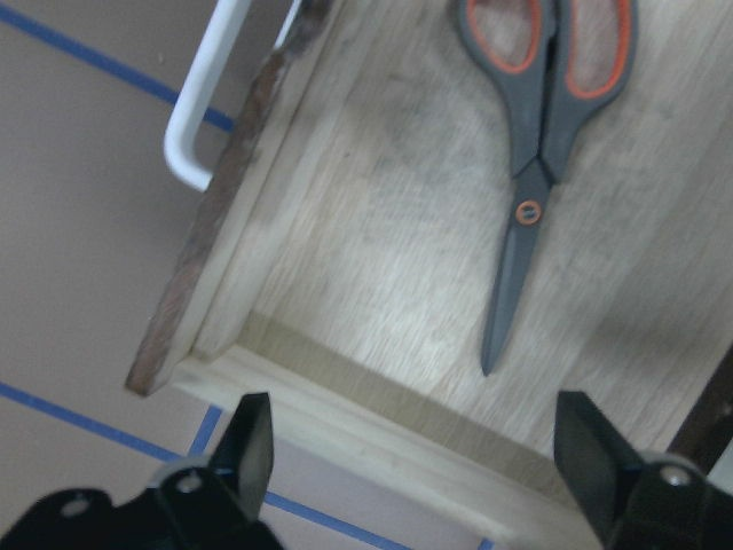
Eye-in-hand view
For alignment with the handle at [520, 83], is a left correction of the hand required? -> no
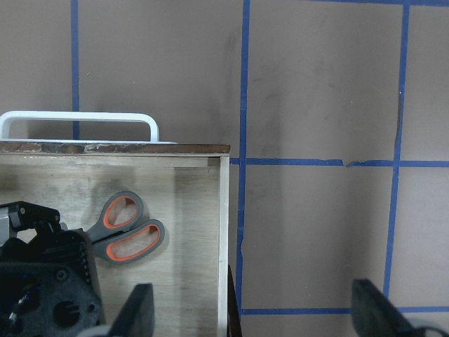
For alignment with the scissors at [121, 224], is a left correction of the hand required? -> yes
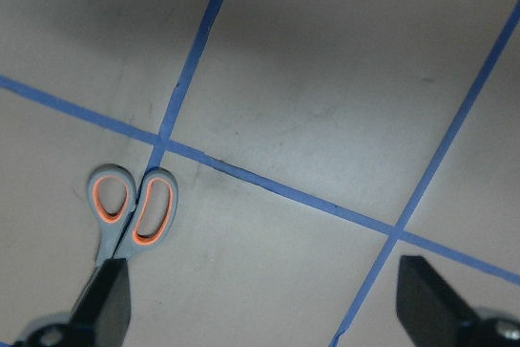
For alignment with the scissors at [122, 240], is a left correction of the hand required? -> yes
